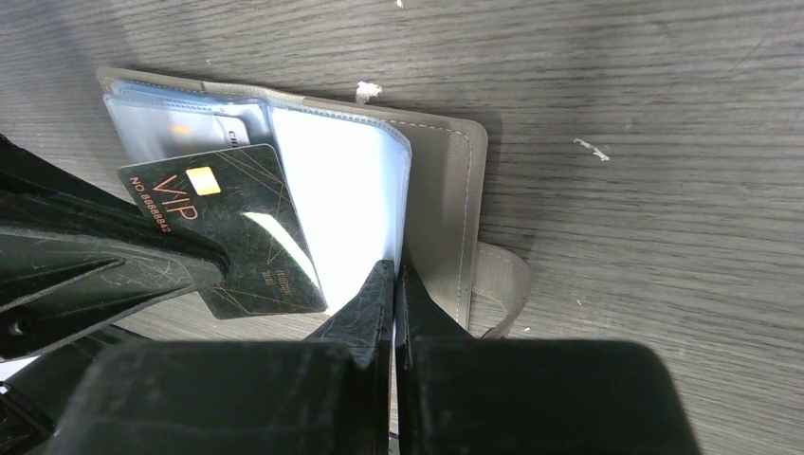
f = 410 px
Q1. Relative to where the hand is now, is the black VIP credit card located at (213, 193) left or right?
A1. left

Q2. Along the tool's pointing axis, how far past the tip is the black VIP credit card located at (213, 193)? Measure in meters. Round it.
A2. ~0.02 meters

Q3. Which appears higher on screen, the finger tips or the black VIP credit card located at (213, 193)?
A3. the black VIP credit card located at (213, 193)

